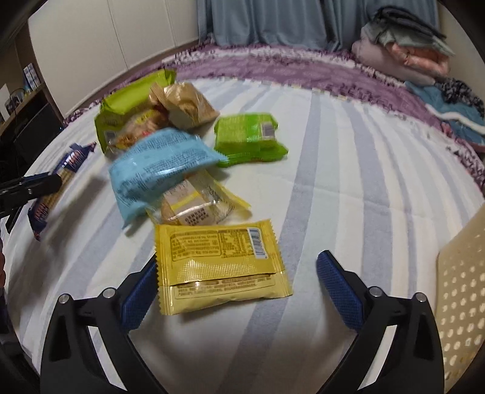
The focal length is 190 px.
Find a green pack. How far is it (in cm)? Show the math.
Position in the image: (248, 136)
Edge pixels: (214, 142), (275, 135)
Size in the image = √((275 − 214)² + (142 − 135)²) = 61 px
Actual size ≈ 5.5 cm
Depth = focal length × actual size / size in the image = 190 × 5.5 / 61 = 17.1 cm
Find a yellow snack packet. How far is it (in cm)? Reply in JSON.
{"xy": [218, 263], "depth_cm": 10.0}
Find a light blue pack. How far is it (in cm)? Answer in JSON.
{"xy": [157, 169], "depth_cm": 13.4}
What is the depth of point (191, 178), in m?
0.14
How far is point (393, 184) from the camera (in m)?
0.14
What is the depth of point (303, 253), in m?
0.12
